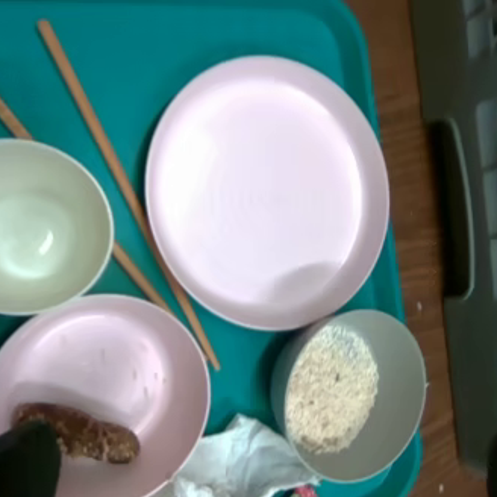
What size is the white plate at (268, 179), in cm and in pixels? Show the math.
True span ≈ 18.6 cm
Opposite edges: (267, 56), (267, 329)
Apparent span = 329 − 56 = 273 px
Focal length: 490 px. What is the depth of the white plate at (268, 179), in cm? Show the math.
Depth = focal length × true span / apparent span = 490 × 18.6 / 273 = 33.4 cm
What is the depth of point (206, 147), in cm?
33.0
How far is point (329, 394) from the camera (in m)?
0.36
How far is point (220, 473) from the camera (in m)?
0.33
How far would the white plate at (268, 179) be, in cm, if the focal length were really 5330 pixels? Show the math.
Depth = focal length × true span / apparent span = 5330 × 18.6 / 273 = 363.1 cm
